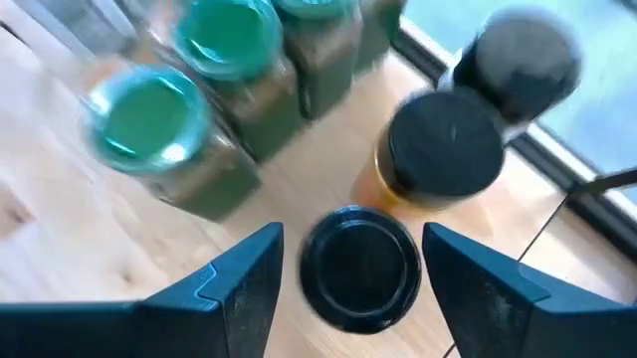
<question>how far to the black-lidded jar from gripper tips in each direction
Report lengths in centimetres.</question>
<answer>It needs 0.2 cm to the right, 1.2 cm down and 0.2 cm back.</answer>
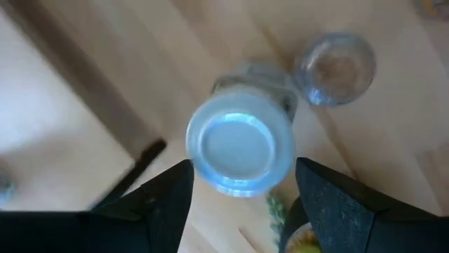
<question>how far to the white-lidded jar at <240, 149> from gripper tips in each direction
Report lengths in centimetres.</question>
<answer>It needs 0.4 cm to the left, 1.4 cm up and 0.9 cm back.</answer>
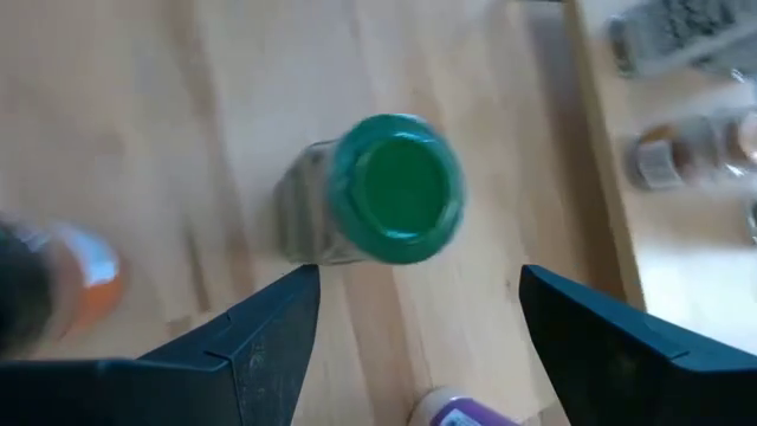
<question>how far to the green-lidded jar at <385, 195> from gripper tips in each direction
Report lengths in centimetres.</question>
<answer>It needs 1.0 cm to the left, 2.2 cm up and 0.8 cm forward.</answer>
